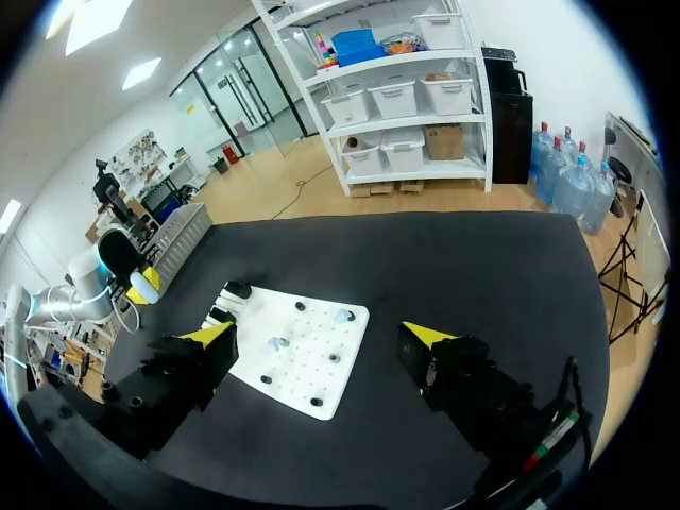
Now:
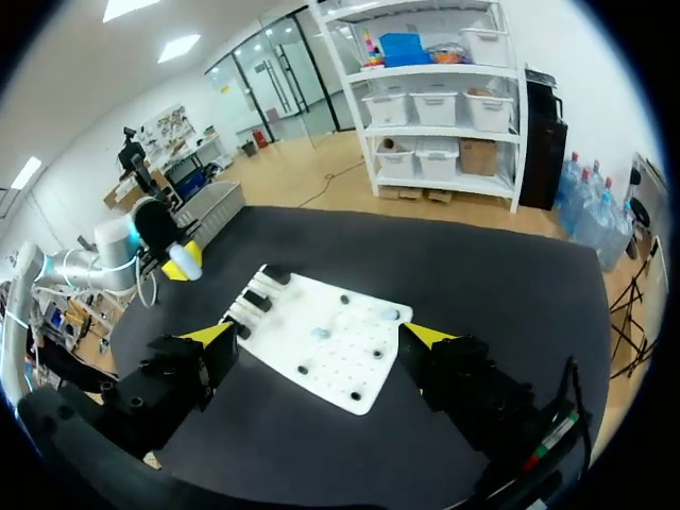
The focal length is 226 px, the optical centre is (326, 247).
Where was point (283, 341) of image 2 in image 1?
[248, 353]
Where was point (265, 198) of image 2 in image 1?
[240, 213]
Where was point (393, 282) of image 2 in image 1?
[348, 282]
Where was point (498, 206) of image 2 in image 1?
[472, 188]
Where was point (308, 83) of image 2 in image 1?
[271, 93]
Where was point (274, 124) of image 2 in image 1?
[243, 138]
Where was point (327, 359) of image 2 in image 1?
[288, 367]
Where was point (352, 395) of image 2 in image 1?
[312, 401]
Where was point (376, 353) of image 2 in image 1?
[333, 357]
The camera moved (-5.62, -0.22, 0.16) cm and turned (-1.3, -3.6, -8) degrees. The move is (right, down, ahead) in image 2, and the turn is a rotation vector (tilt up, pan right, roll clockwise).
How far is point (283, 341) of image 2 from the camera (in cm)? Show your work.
In image 1: (248, 353)
Lens distortion: too large to triangulate
Depth ≈ 31.2 cm
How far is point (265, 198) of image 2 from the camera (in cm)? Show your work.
In image 1: (240, 213)
Lens distortion: small
Corrected for the turn = (240, 213) rotated by (1.3, 3.6, 8) degrees = (261, 198)
Shift in x = 261 - 265 = -4 px, too small to triangulate
Depth ≈ 244.0 cm
